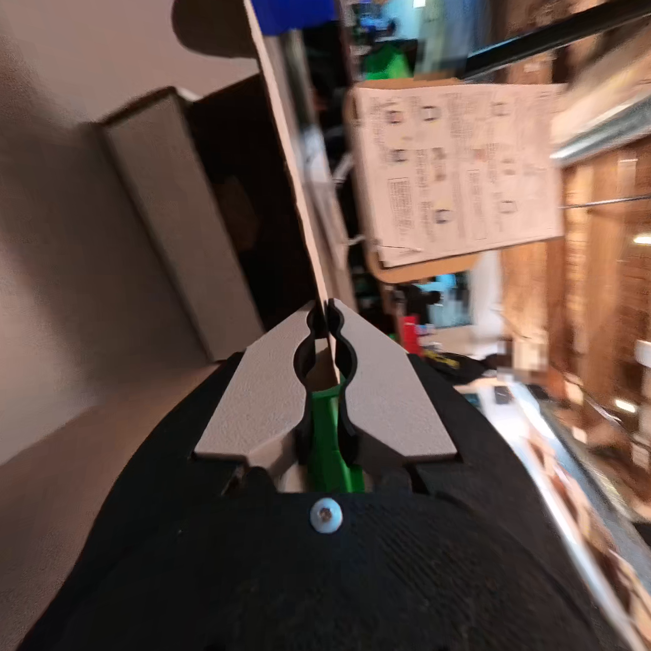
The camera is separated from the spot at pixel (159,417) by 6.2 in.
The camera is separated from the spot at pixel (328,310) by 4.9 in.
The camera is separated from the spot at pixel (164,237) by 6.2 in.
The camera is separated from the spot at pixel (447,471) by 2.4 in.
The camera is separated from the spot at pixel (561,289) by 186.9 in.
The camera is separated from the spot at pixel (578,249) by 167.3 in.
